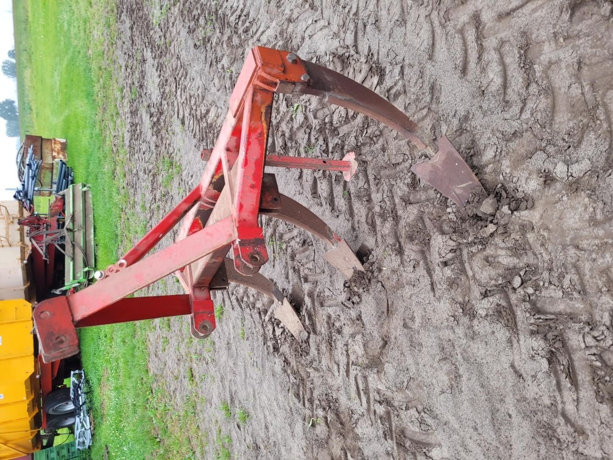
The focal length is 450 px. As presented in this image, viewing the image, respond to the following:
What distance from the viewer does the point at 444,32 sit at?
82.8 inches

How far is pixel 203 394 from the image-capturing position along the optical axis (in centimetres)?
412

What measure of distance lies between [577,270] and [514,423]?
652mm

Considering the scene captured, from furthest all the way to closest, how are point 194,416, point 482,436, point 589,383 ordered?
point 194,416 > point 482,436 > point 589,383

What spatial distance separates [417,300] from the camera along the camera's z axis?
2209mm

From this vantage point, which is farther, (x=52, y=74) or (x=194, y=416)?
(x=52, y=74)

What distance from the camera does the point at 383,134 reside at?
246 centimetres

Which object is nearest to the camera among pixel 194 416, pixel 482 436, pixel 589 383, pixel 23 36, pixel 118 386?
pixel 589 383

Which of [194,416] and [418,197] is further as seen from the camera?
[194,416]

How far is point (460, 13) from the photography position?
6.68ft

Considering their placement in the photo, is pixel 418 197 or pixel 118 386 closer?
pixel 418 197

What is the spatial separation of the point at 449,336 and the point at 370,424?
0.74 meters

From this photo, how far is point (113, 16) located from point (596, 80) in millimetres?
6880

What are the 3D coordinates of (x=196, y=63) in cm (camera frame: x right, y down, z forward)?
(-110, -166, 448)

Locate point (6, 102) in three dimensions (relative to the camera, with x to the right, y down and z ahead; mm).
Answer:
(-10658, -4524, 15984)

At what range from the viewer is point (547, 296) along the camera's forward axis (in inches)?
67.3

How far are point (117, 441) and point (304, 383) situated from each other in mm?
3847

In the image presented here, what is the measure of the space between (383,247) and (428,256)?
30 cm

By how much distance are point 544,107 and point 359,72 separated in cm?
113

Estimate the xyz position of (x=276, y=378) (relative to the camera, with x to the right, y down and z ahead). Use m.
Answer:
(-0.21, 1.05, 3.18)

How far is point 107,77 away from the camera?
683 centimetres

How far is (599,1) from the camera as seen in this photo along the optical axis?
1576mm

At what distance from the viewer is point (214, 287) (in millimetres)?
2076
